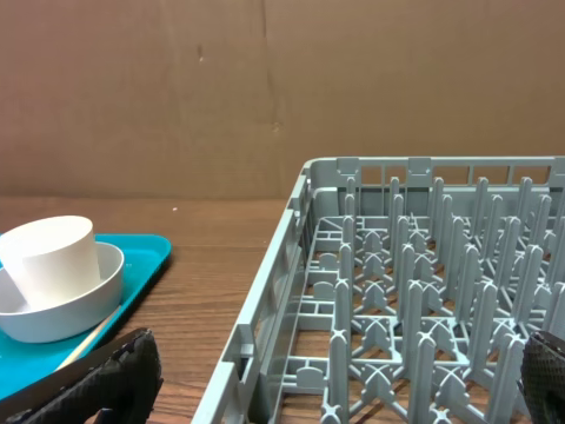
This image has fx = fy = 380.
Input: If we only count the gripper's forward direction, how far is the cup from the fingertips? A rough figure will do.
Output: Roughly 210 millimeters.
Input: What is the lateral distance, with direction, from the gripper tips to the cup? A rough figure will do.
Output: 256 millimeters to the left.
